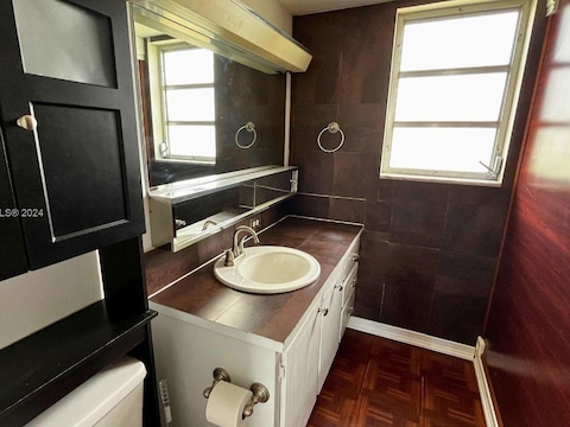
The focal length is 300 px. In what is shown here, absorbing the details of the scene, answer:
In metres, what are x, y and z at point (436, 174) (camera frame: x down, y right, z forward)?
(-0.26, 1.02, 2.04)

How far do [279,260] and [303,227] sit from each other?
0.53 meters

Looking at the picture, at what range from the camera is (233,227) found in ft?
5.62

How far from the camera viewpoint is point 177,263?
4.45 ft

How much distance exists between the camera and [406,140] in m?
2.09

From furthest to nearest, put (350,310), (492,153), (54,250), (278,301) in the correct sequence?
(350,310), (492,153), (278,301), (54,250)

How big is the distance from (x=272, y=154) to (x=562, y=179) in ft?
5.18

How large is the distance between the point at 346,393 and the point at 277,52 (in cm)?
204

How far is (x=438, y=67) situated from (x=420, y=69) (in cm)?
10

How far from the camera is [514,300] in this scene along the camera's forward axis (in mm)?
1556

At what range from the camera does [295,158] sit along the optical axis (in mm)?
2312

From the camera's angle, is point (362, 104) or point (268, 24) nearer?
point (268, 24)

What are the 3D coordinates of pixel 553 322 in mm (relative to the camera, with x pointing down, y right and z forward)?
(405, 999, 1141)

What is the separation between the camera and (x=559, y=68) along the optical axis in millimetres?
1399

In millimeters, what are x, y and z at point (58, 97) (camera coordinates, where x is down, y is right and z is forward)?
(-257, -503, 642)

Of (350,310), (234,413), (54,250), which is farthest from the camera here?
(350,310)

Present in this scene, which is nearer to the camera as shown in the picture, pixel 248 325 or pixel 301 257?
pixel 248 325

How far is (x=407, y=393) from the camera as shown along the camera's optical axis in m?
1.83

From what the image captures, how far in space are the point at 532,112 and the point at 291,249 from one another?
1527mm

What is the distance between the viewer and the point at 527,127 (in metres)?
1.71

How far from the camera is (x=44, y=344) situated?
87 centimetres

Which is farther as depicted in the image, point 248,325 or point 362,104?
point 362,104

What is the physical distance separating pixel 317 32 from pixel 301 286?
172cm
